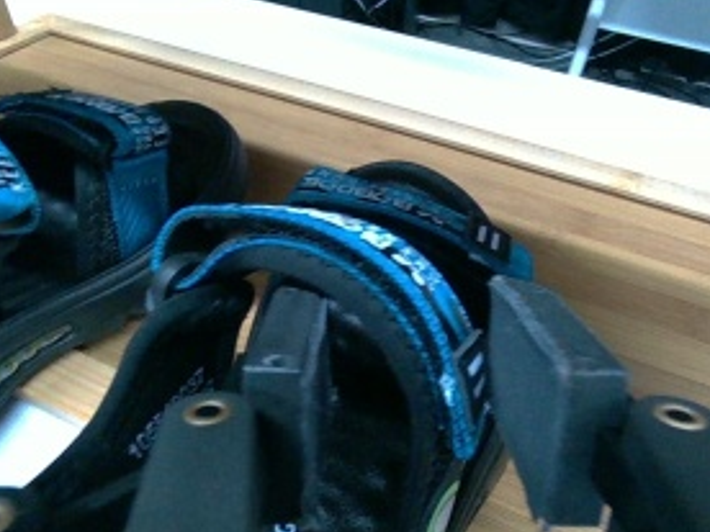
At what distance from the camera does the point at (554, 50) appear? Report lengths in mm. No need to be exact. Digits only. 2136
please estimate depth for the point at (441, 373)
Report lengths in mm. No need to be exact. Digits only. 91
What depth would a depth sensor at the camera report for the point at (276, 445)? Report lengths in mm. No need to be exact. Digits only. 70
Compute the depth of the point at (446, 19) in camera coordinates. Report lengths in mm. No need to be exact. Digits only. 2259
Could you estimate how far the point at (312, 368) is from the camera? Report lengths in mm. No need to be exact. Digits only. 72
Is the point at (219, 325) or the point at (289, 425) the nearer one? point at (289, 425)
